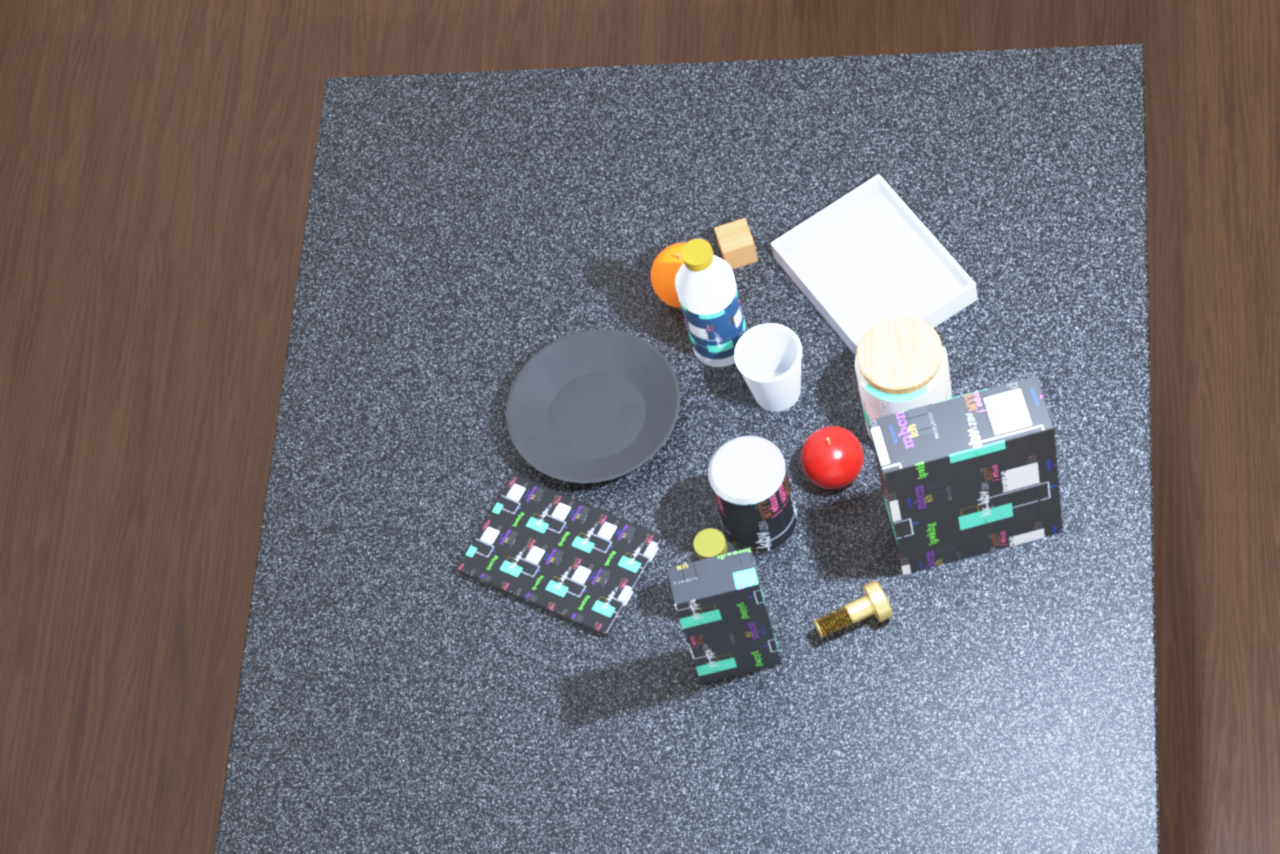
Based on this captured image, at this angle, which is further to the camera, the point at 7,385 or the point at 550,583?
the point at 7,385

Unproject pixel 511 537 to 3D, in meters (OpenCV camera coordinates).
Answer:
(-0.127, 0.109, 2.935)

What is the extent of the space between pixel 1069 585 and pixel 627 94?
757 mm

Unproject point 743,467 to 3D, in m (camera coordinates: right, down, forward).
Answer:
(0.098, 0.038, 2.816)

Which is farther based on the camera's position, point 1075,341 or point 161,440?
point 161,440

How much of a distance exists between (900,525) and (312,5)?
164.7cm

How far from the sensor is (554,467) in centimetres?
295.6

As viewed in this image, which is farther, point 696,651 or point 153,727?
point 153,727

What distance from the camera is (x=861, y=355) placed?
2.820 m

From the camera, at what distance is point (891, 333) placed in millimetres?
2827

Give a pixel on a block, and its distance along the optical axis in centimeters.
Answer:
[736, 243], 303.3 centimeters

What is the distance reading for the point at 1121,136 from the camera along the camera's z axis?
306.1cm

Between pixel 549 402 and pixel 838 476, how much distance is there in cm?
32.3

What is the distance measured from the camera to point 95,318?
3.898 m

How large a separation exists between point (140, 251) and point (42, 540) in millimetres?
435

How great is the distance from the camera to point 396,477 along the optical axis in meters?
3.001

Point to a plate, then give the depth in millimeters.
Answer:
[593,406], 3000 millimeters

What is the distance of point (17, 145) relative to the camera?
4.061 m

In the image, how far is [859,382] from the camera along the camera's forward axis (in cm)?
283.5
